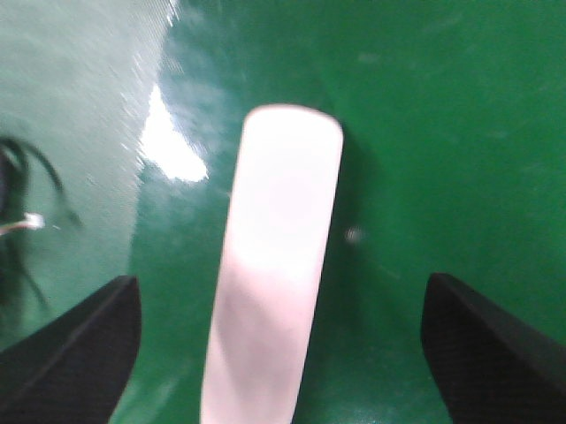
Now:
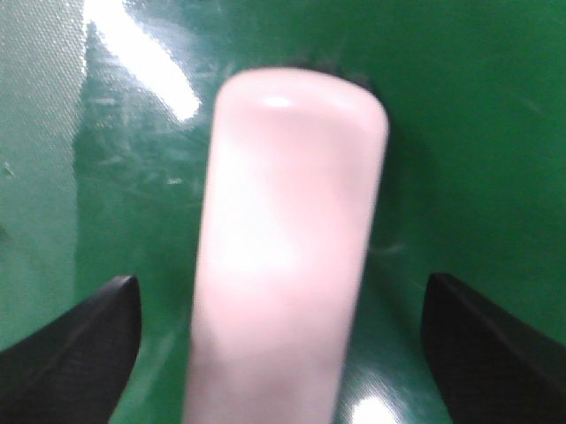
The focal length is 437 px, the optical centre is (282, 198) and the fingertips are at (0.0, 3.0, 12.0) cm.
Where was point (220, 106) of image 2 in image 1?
[246, 129]
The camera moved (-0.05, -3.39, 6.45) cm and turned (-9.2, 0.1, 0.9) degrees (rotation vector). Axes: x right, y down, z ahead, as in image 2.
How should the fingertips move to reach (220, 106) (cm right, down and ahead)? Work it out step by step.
Same point in image 1: (246, 129)
Lens distortion: small
Corrected for the turn = (246, 129) rotated by (9.2, -0.1, -0.9) degrees = (242, 55)
Shift in y = 55 − 106 = -51 px
Pixels from centre = 55 − 198 = -143 px
Depth = (focal length × move down − pixels from centre × move ahead) ÷ shift = (437 × (-3.39) − (-143) × 6.45) ÷ (-51) = (-1481.43 − (-922.35)) ÷ (-51) = -559.08 ÷ (-51) = 11.0 cm
Right of the camera = (x − centre x) × depth ÷ focal length = (220 − 282) × 11.0 ÷ 437 = -1.6 cm
Down from the camera = (y − centre y) × depth ÷ focal length = (106 − 198) × 11.0 ÷ 437 = -2.3 cm
From the fingertips = (right, down, depth) − fingertips = (-1.6, -2.3, 11.0) − (0.0, 3.0, 12.0) = (-1.6, -5.3, -1.0) cm
Would closing now pinch that exact spot? no
